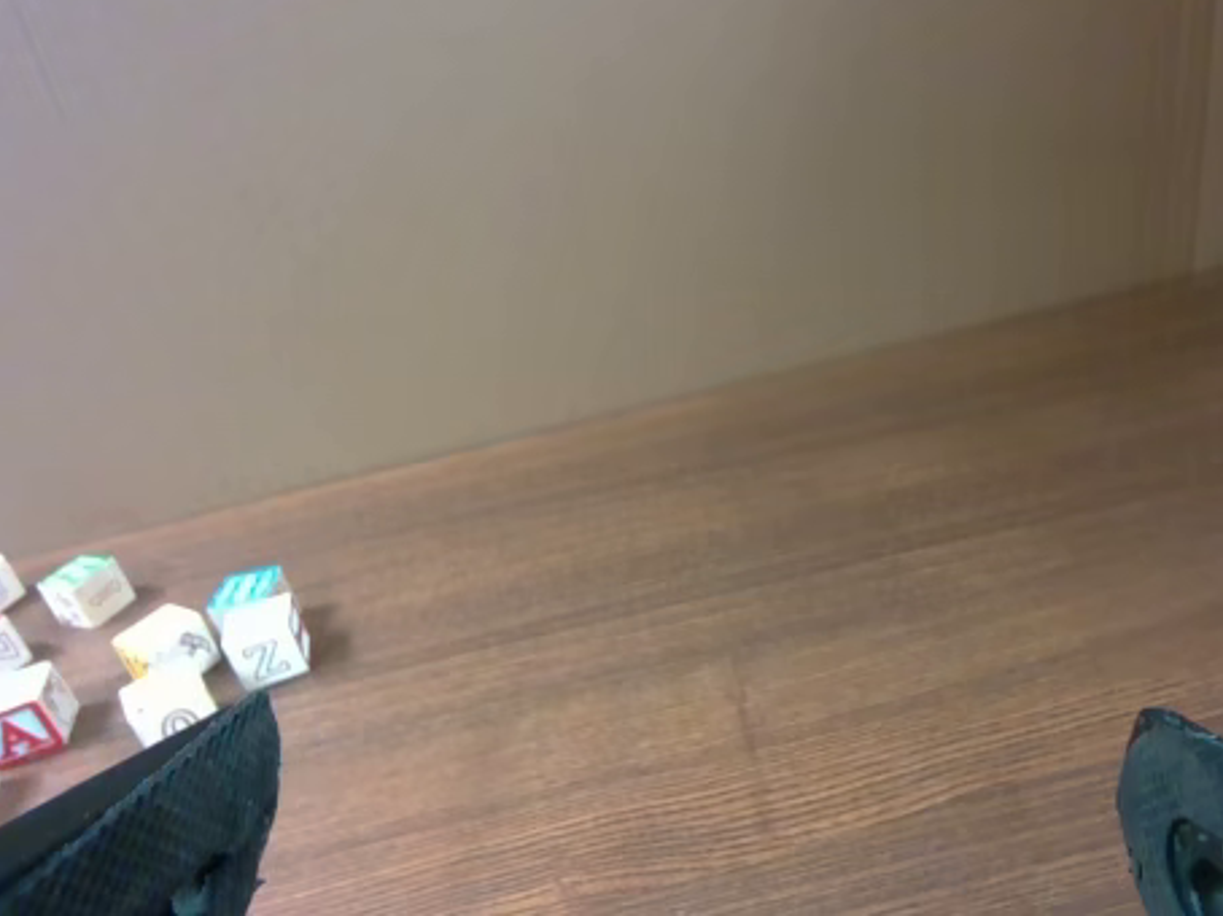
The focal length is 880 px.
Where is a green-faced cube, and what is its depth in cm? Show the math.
Position in the image: (90, 591)
Endpoints: (69, 565), (107, 621)
Size in the image = √((107 − 69)² + (621 − 565)²) = 68 px
Real size ≈ 3.8 cm
Distance = focal length × real size ÷ size in the image = 880 × 3.8 ÷ 68 = 49.2 cm
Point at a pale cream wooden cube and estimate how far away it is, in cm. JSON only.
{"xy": [165, 701], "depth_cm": 37.8}
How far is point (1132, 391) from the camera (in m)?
0.537
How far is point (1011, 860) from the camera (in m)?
0.275
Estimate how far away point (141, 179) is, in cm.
52.1
